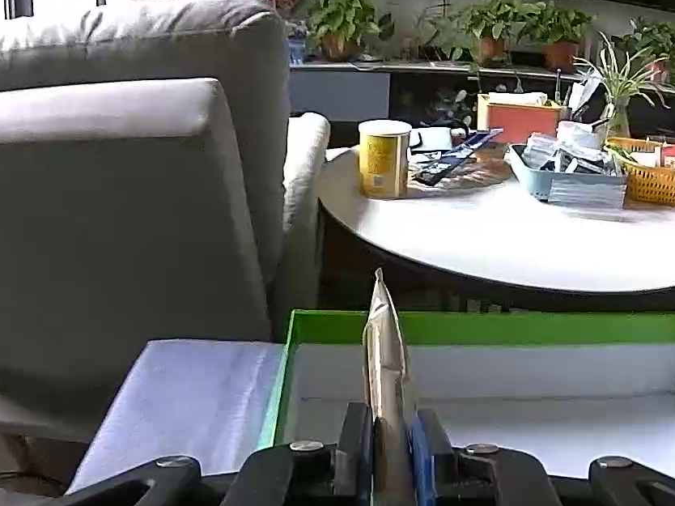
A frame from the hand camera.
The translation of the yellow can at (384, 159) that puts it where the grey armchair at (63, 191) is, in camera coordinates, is 29.3 cm to the left, 11.5 cm down and 48.0 cm back.
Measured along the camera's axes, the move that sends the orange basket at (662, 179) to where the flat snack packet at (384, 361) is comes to 50.0 cm to the left, 20.2 cm down and 84.6 cm back.
